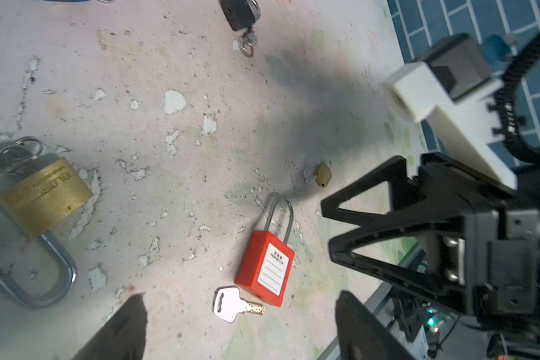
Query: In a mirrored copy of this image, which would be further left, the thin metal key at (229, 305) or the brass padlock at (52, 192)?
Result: The thin metal key.
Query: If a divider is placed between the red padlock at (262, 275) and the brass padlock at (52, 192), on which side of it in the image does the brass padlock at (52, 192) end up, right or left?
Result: Left.
